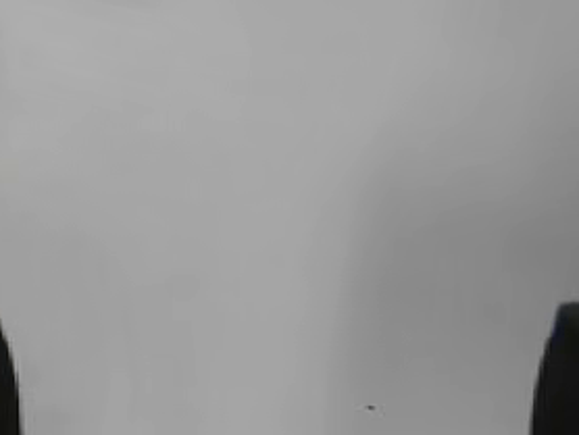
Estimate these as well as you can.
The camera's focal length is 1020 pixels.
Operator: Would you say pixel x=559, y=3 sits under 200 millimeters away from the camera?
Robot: No
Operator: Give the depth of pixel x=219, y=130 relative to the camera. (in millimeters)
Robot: Approx. 337 millimeters
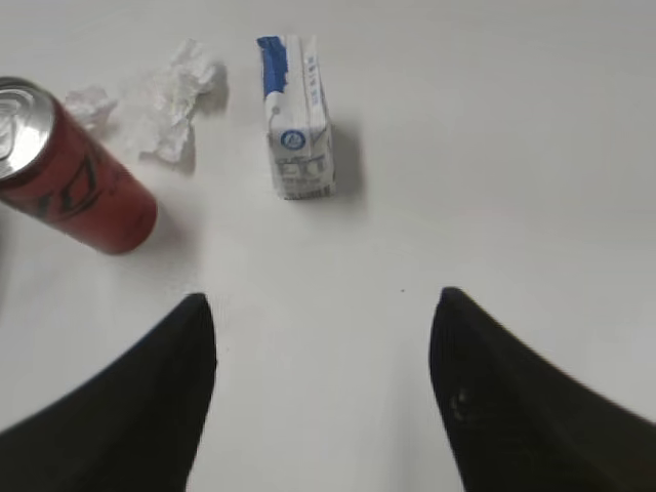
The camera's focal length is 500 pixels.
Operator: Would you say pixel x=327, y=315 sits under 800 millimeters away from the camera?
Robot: Yes
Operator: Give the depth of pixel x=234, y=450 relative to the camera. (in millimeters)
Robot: Approx. 318 millimeters
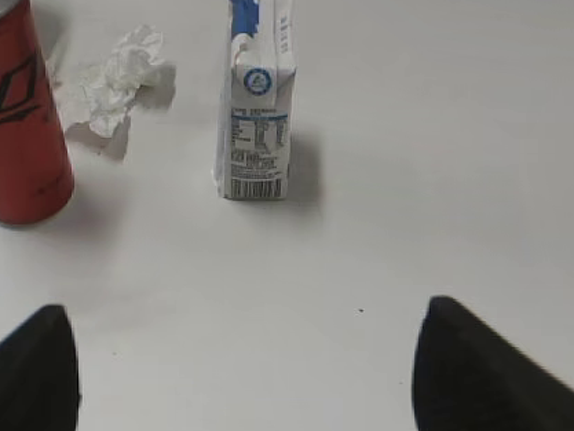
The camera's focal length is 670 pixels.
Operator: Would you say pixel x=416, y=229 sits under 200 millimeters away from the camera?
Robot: No
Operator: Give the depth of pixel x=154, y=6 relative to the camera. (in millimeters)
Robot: Approx. 527 millimeters
